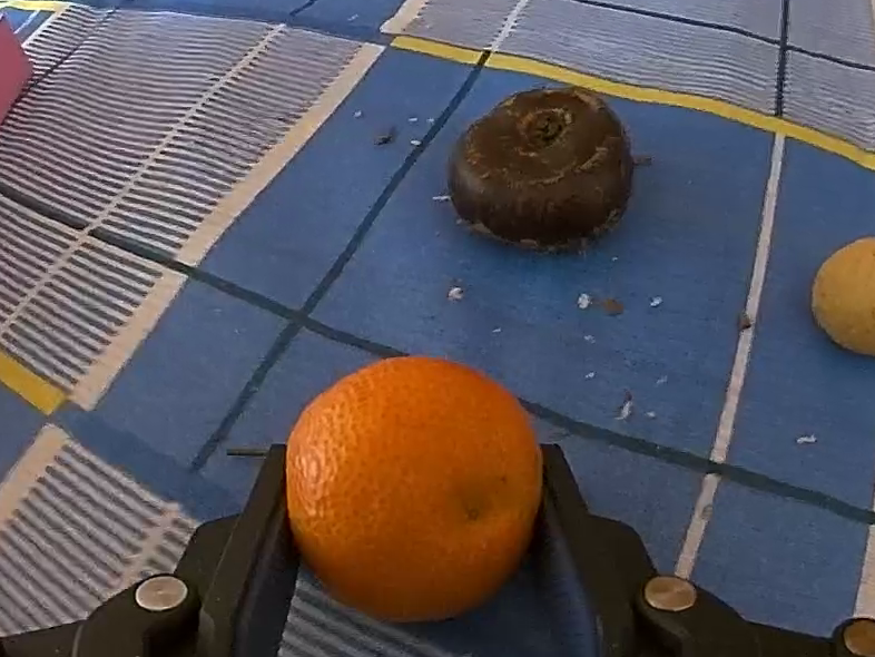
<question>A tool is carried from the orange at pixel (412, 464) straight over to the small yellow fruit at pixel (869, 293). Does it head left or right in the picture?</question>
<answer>right</answer>
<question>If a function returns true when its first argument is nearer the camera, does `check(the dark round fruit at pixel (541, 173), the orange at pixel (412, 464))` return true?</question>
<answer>no</answer>
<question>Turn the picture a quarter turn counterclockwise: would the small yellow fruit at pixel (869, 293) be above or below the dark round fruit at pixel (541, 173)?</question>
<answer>above</answer>
